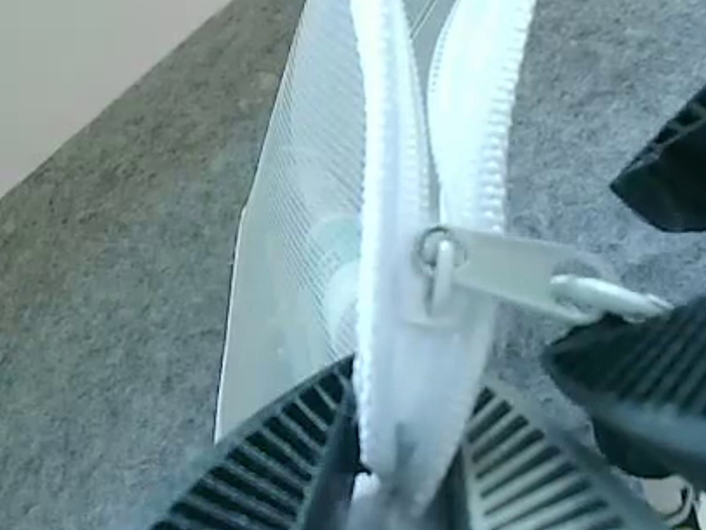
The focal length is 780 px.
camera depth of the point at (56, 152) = 0.458m
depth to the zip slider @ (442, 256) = 0.108m
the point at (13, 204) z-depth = 0.449m
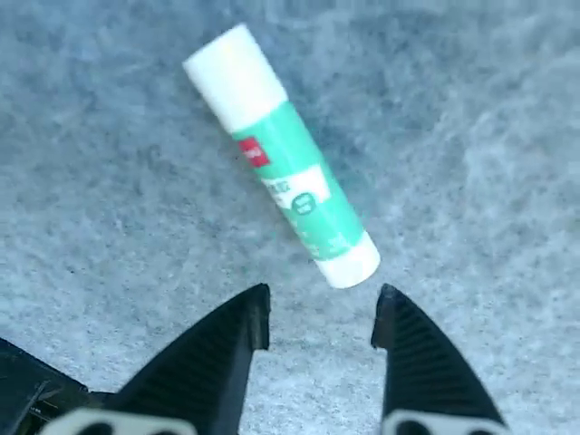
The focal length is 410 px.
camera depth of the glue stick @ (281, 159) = 0.115m
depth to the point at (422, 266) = 0.157m
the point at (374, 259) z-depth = 0.139m
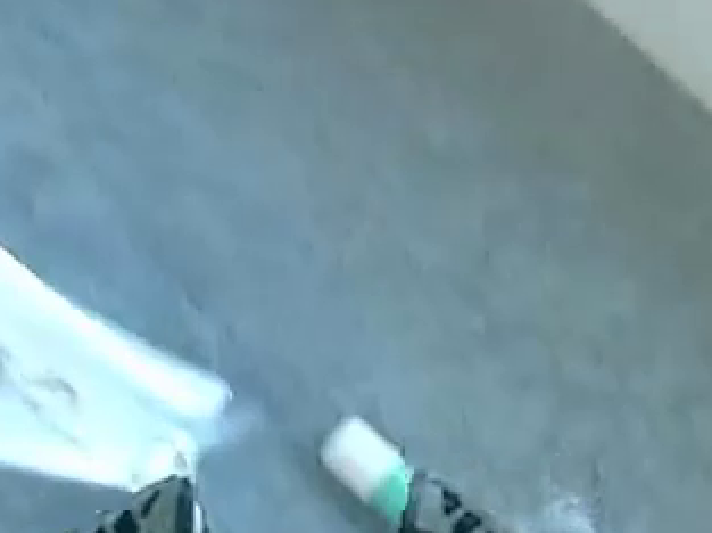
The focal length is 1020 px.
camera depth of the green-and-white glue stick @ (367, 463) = 0.338m
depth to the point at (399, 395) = 0.379m
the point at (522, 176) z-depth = 0.471m
